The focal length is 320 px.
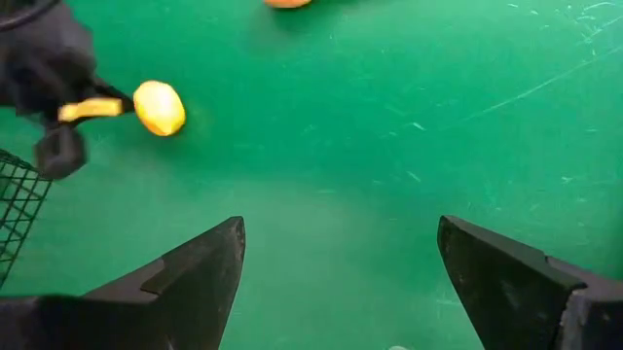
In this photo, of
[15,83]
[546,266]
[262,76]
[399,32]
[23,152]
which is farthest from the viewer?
[23,152]

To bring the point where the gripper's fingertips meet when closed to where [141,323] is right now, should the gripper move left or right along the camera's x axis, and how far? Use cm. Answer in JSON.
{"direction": "left", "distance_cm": 4.0}

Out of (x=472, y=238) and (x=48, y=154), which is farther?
(x=48, y=154)

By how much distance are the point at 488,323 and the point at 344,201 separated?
0.24 meters

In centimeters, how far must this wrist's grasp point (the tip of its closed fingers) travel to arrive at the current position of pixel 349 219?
20.6

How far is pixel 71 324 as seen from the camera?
0.04m

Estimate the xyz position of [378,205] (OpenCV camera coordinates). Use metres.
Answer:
(0.059, 0.029, 0.308)

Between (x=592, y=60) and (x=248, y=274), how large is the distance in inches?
15.03

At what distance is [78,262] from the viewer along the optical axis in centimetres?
39.6

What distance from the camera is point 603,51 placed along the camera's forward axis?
0.911 feet

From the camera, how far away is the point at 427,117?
0.31 metres

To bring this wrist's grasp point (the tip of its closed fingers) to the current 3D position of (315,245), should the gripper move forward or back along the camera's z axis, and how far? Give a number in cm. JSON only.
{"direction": "forward", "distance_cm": 20.9}

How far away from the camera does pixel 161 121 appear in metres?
0.35

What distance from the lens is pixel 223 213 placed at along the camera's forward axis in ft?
1.16

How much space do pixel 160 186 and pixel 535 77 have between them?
0.42 meters

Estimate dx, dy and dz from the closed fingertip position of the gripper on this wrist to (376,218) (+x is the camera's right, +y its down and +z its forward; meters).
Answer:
(0.046, 0.023, 0.197)

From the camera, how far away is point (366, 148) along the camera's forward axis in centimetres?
32.1

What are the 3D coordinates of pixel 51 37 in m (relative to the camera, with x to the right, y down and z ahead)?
(-0.212, -0.110, 0.248)

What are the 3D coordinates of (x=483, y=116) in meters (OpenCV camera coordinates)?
(0.156, -0.056, 0.296)

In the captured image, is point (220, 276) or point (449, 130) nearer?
point (220, 276)

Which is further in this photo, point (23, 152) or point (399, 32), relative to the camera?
point (23, 152)

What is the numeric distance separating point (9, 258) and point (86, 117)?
0.925 ft

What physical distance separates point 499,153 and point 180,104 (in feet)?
1.14

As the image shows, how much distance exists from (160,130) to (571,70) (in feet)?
1.37

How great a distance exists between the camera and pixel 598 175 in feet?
0.86

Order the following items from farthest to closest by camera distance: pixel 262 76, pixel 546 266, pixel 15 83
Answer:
pixel 262 76, pixel 15 83, pixel 546 266

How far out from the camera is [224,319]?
9.0cm
